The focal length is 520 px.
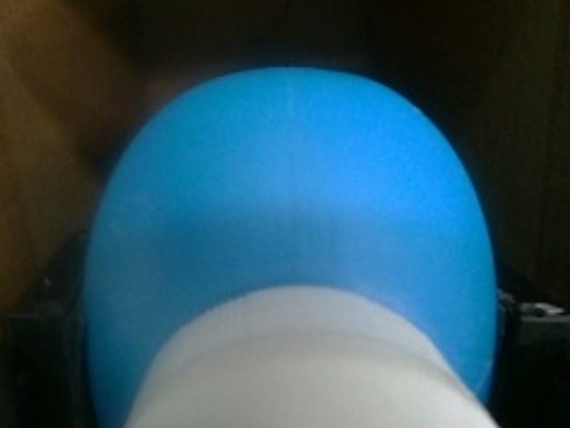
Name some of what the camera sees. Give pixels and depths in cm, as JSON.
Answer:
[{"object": "smooth matt blue-and-white plastic bulb", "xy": [294, 280], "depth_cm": 7.6}]

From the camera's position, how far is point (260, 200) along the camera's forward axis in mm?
76

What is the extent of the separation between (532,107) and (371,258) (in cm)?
4.5

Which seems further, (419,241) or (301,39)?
(301,39)

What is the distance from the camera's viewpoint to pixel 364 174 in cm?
8.0

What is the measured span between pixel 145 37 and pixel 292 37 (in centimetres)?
5.9

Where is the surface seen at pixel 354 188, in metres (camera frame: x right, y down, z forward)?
(0.010, -0.004, 0.079)

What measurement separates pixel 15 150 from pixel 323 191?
0.175 ft

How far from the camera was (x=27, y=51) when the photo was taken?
9.6 cm

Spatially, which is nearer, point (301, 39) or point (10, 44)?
point (10, 44)

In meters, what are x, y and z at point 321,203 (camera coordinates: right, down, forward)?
(0.005, -0.001, 0.077)

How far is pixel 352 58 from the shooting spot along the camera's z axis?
218mm

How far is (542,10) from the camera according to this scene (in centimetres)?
9.6

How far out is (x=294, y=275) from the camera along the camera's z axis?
0.249 ft

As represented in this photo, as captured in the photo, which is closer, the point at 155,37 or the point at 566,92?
the point at 566,92

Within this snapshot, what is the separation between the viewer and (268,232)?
7.6 cm

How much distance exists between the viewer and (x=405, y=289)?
0.080 m

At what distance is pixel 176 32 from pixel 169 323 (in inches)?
6.43
